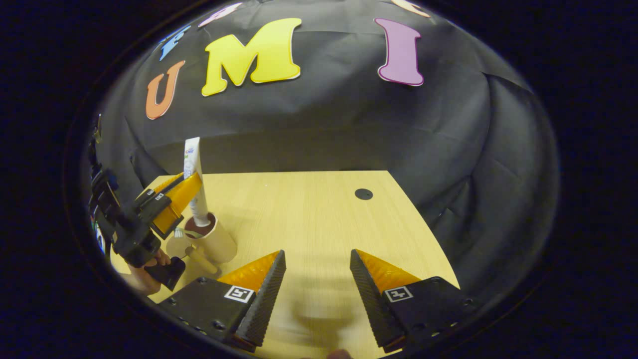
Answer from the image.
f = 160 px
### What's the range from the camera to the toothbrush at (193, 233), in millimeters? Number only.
214

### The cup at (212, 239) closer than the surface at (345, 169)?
Yes.

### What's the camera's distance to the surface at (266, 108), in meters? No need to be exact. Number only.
0.38

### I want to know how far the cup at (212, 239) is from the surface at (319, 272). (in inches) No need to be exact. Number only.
7

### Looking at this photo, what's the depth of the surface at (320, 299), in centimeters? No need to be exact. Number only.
20

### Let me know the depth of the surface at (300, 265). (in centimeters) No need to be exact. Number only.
26

